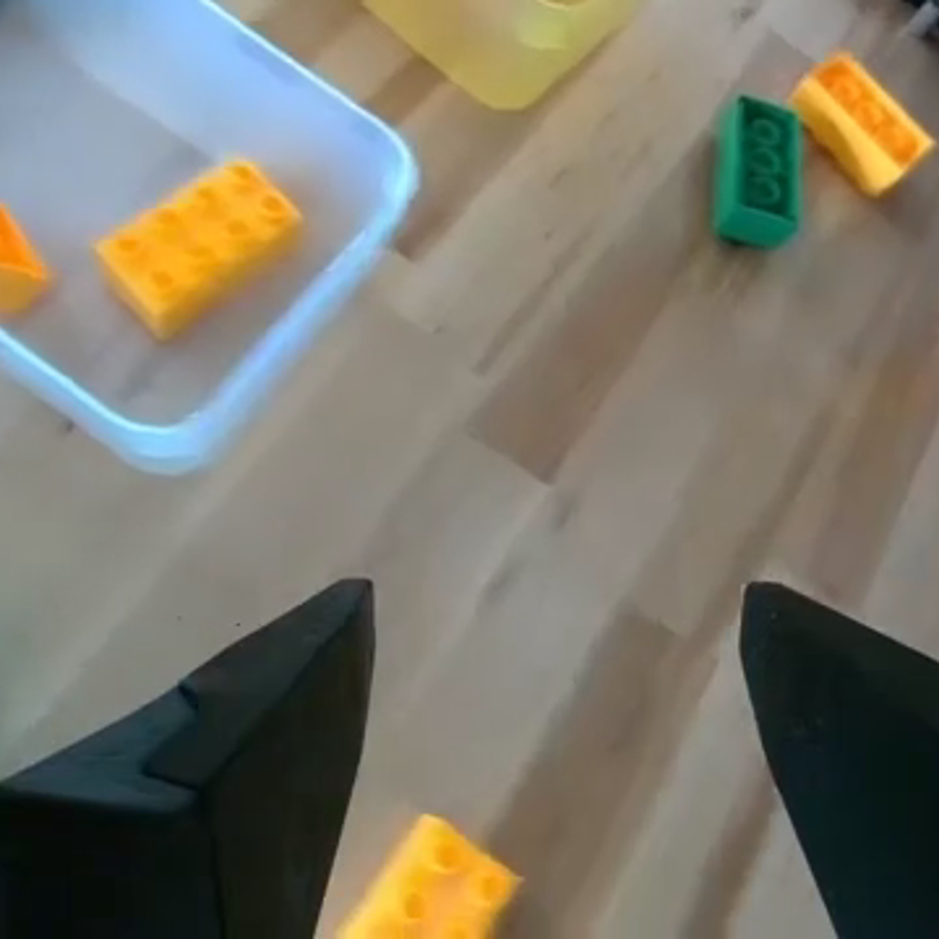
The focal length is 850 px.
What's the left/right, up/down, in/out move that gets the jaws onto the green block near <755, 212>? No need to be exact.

right 10 cm, up 4 cm, forward 28 cm

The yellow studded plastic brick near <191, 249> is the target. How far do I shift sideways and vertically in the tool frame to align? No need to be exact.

left 11 cm, up 3 cm

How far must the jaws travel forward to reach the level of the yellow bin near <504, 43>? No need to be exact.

28 cm

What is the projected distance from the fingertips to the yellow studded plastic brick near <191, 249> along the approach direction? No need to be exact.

20 cm

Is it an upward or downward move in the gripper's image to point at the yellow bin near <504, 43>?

up

